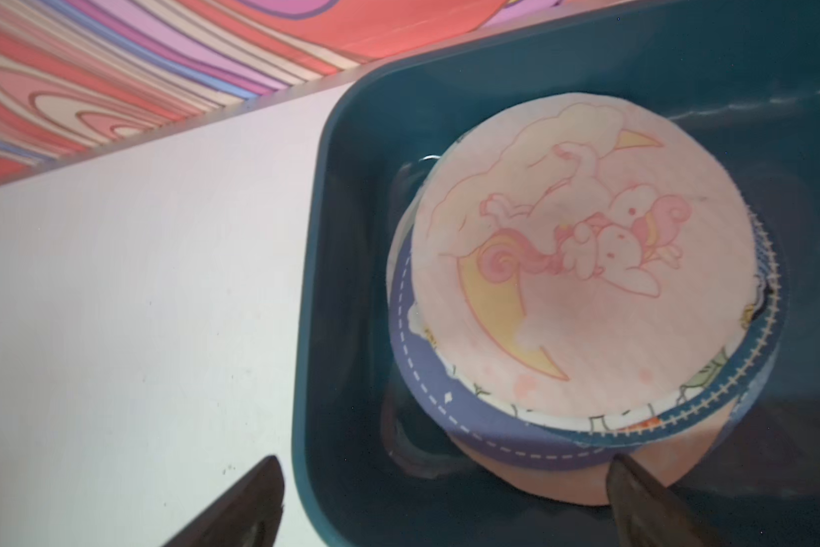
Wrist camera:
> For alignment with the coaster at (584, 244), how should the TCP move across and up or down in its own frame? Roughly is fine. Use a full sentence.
The horizontal and vertical correction to target the coaster at (584, 244) is 7 centimetres right and 2 centimetres up.
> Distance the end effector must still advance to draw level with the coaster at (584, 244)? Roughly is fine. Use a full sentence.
Along the tool axis, the coaster at (584, 244) sits beyond the tool tip by 11 centimetres.
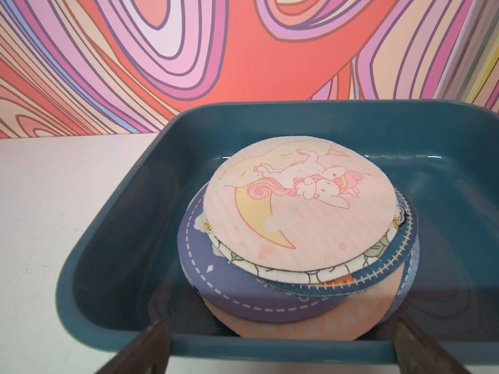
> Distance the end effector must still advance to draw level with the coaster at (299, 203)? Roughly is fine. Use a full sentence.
Along the tool axis, the coaster at (299, 203) sits beyond the tool tip by 12 centimetres.
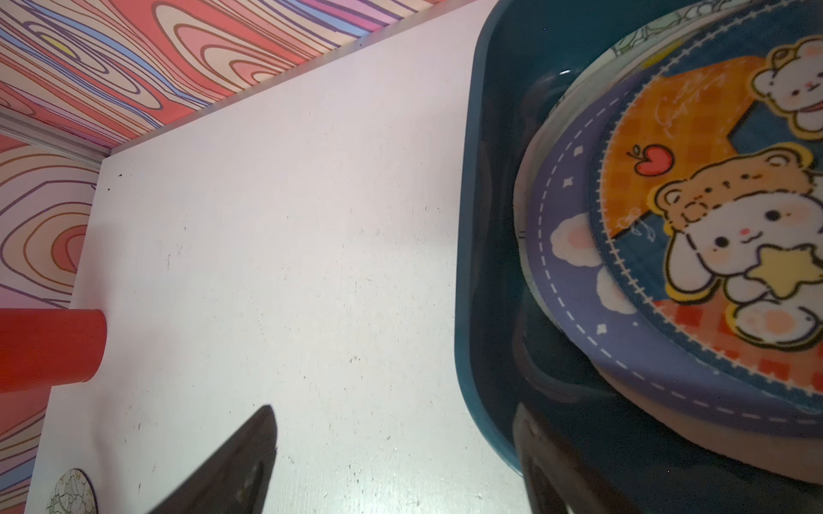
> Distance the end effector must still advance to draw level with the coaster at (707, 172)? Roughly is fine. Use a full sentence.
Along the tool axis, the coaster at (707, 172) sits beyond the tool tip by 8 centimetres.
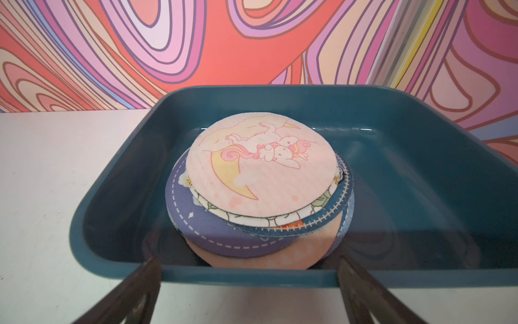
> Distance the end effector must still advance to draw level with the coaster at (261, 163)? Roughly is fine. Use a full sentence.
Along the tool axis, the coaster at (261, 163) sits beyond the tool tip by 12 centimetres.
